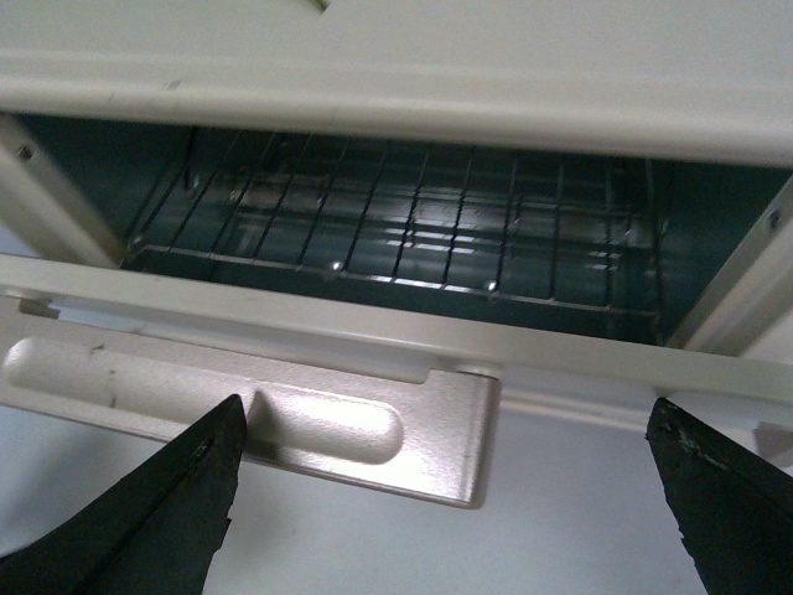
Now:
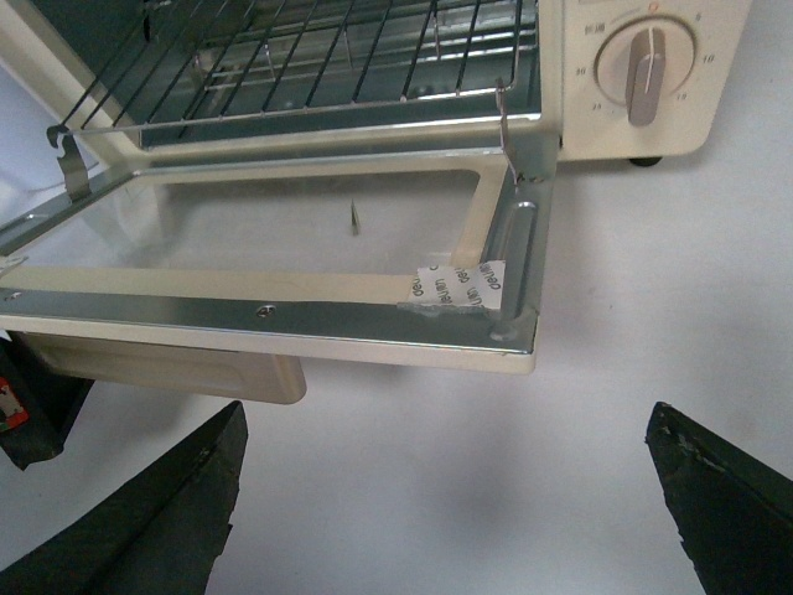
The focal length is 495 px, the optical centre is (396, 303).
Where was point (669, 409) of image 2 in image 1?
on the gripper
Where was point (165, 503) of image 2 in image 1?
on the gripper
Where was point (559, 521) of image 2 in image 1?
out of view
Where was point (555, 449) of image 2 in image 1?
out of view
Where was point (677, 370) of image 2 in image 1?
out of view
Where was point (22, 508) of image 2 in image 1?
out of view
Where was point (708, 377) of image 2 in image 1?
out of view
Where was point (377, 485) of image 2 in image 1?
out of view
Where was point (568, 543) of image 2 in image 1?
out of view
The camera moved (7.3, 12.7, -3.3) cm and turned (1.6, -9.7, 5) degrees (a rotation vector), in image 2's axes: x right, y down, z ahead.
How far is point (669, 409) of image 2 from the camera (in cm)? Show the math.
Match in image 1: it moves with the camera, so can't triangulate
Depth ≈ 9.5 cm
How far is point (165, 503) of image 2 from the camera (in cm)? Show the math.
Match in image 1: it moves with the camera, so can't triangulate
Depth ≈ 7.0 cm
